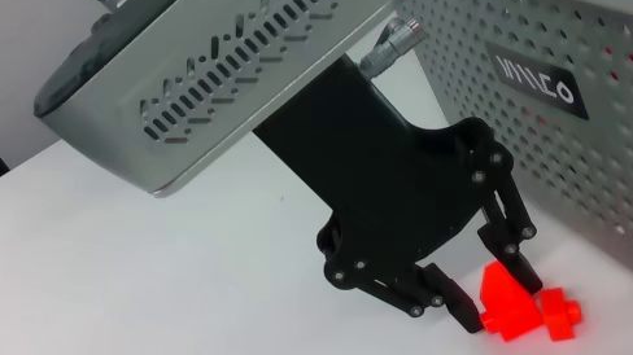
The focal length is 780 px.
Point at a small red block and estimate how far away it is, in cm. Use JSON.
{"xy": [562, 314], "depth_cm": 32.5}
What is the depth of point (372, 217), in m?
0.277
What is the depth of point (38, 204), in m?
0.658
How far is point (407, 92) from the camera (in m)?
0.531
